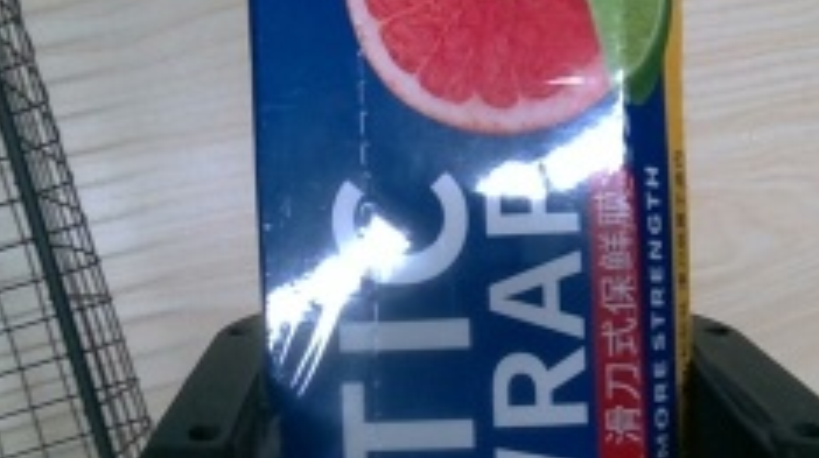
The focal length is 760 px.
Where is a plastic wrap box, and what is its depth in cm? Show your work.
Location: (467, 358)
Edges: (267, 323), (687, 312)
Size in pixels = √((687 - 267)² + (323 - 312)²) = 420 px
True size ≈ 4.7 cm
Depth = focal length × true size / size in pixels = 760 × 4.7 / 420 = 8.5 cm
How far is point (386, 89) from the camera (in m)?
0.084
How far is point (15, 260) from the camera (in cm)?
27.2
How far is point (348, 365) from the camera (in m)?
0.084
